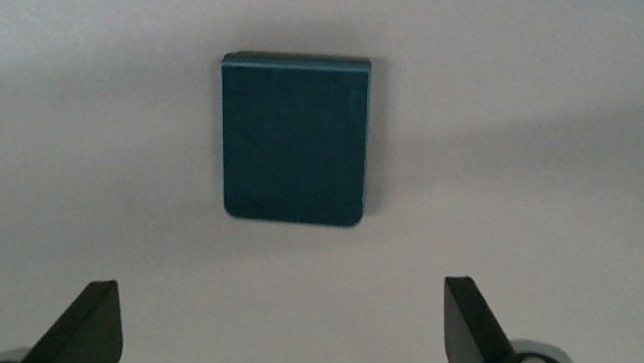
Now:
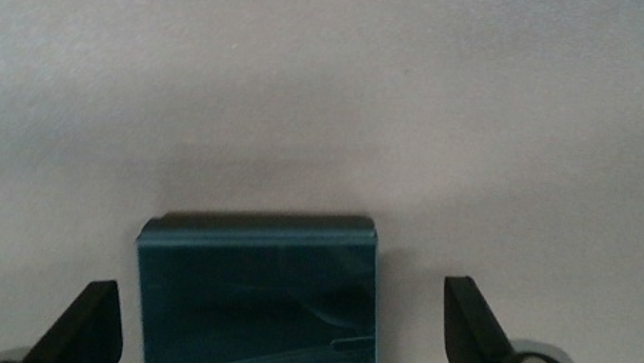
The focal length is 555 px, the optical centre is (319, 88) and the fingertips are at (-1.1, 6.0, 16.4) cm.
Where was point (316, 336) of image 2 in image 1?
[330, 140]
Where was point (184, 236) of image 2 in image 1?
[251, 61]
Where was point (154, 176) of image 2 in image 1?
[231, 26]
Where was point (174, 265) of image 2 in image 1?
[244, 77]
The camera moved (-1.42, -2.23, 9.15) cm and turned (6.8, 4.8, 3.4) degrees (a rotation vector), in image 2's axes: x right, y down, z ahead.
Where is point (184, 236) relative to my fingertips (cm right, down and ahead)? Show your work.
Same point in image 1: (251, 61)
Lens distortion: small
With the camera's turn undone = (251, 61) rotated by (-6.8, -4.8, -3.4) degrees = (203, 133)
Disparity in y = 133 − 236 = -103 px
Pixels from centre = 133 − 88 = 45 px
Depth = (focal length × move down − pixels from centre × move ahead) ÷ disparity = (555 × (-2.23) − 45 × 9.15) ÷ (-103) = (-1237.65 − 411.75) ÷ (-103) = -1649.4 ÷ (-103) = 16.0 cm
Right of the camera = (x − centre x) × depth ÷ focal length = (184 − 319) × 16.0 ÷ 555 = -3.9 cm
Down from the camera = (y − centre y) × depth ÷ focal length = (236 − 88) × 16.0 ÷ 555 = 4.3 cm
Offset = (right, down, depth) − fingertips = (-3.9, 4.3, 16.0) − (-1.1, 6.0, 16.4) = (-2.8, -1.7, -0.4) cm
Would closing now pinch that exact spot? maybe
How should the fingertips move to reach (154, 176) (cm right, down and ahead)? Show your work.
Same point in image 1: (231, 26)
Lens distortion: small
With the camera's turn undone = (231, 26) rotated by (-6.8, -4.8, -3.4) degrees = (182, 98)
Disparity in y = 98 − 176 = -78 px
Pixels from centre = 98 − 88 = 10 px
Depth = (focal length × move down − pixels from centre × move ahead) ÷ disparity = (555 × (-2.23) − 10 × 9.15) ÷ (-78) = (-1237.65 − 91.5) ÷ (-78) = -1329.15 ÷ (-78) = 17.0 cm
Right of the camera = (x − centre x) × depth ÷ focal length = (154 − 319) × 17.0 ÷ 555 = -5.1 cm
Down from the camera = (y − centre y) × depth ÷ focal length = (176 − 88) × 17.0 ÷ 555 = 2.7 cm
Offset = (right, down, depth) − fingertips = (-5.1, 2.7, 17.0) − (-1.1, 6.0, 16.4) = (-4.0, -3.3, 0.6) cm
Would closing now pinch that exact spot? no
